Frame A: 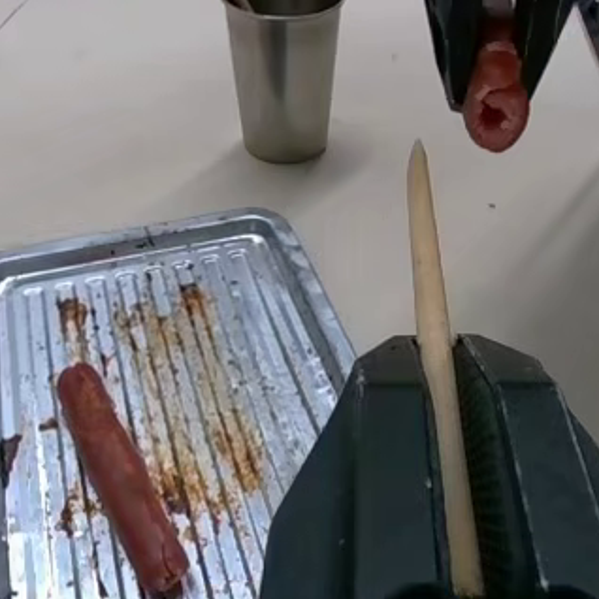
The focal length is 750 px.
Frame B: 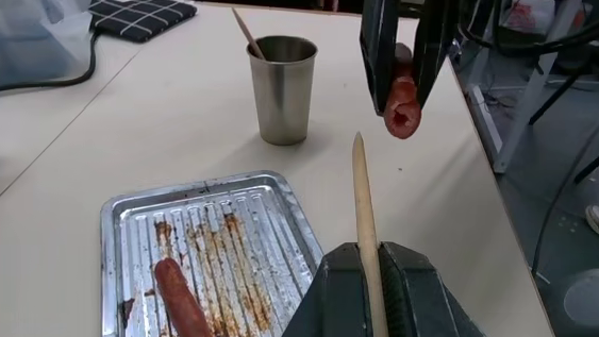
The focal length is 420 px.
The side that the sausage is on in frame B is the left.
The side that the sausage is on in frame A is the left.
